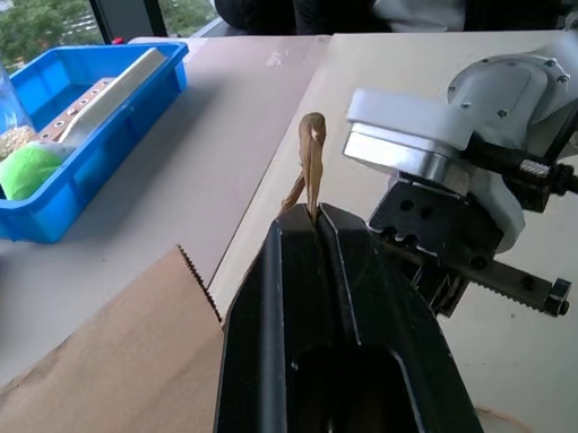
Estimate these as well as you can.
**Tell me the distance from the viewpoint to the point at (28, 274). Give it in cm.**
37.9 centimetres

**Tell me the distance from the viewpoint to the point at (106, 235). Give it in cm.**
40.3 centimetres

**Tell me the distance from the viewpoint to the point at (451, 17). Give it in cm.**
85.1 centimetres

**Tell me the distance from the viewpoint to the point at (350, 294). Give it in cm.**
6.5 centimetres

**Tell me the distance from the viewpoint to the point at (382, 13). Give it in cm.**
85.2 centimetres

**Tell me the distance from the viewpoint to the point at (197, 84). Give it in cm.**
60.7 centimetres

